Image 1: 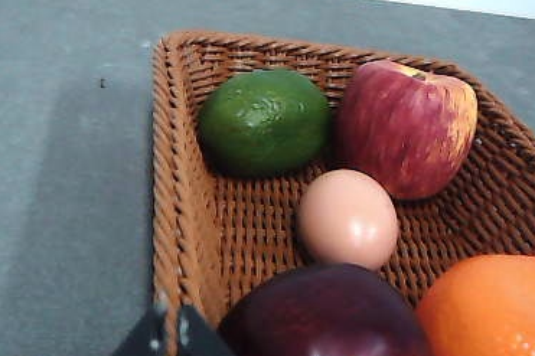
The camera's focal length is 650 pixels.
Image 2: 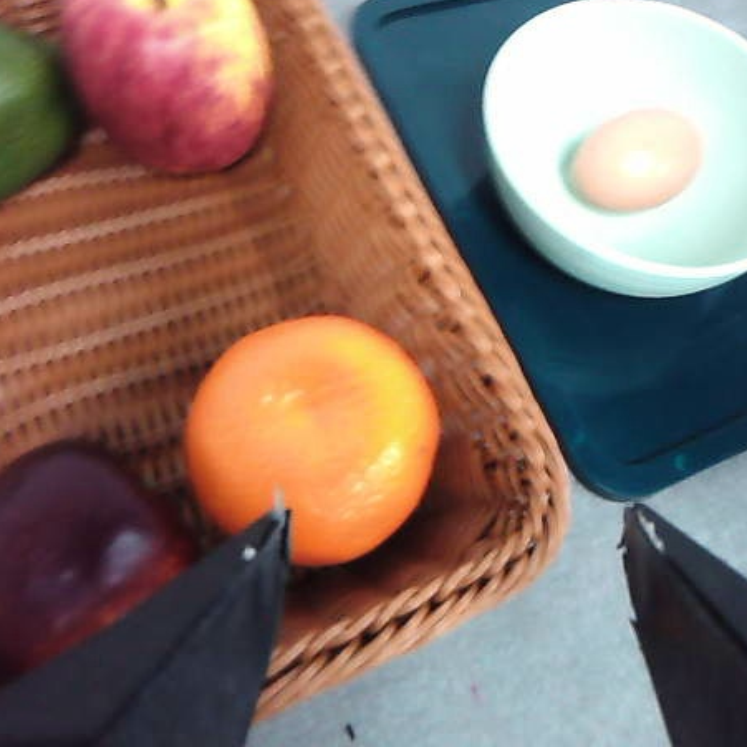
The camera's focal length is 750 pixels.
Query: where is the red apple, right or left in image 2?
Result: left
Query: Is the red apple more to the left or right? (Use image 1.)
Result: right
